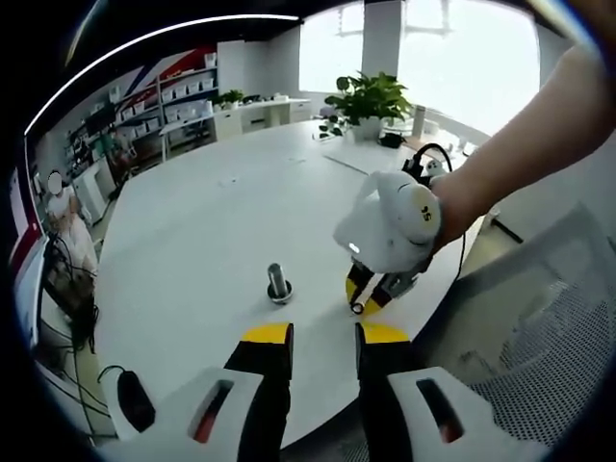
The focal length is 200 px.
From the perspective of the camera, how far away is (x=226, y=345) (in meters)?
0.226

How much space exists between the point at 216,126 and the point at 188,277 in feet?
9.736

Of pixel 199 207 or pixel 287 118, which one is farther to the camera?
pixel 287 118

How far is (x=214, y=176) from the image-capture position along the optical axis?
599mm

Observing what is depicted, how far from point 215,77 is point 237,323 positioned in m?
5.806

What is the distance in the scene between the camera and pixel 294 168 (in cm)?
62.4

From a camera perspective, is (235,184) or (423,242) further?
(235,184)

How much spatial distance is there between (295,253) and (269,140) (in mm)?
747

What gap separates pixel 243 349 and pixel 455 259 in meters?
0.411

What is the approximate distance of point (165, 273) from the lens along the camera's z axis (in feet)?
0.997

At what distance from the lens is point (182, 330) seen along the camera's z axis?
23.0 cm

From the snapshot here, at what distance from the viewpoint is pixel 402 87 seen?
72.2 cm

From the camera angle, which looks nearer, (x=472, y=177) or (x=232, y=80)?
(x=472, y=177)

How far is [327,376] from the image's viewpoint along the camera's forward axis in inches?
8.09

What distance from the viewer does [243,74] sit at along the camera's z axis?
377.4 cm

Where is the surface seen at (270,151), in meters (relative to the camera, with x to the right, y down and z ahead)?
(-0.202, -0.330, 0.754)

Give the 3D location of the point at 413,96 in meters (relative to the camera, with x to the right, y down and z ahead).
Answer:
(1.237, -1.844, 2.078)

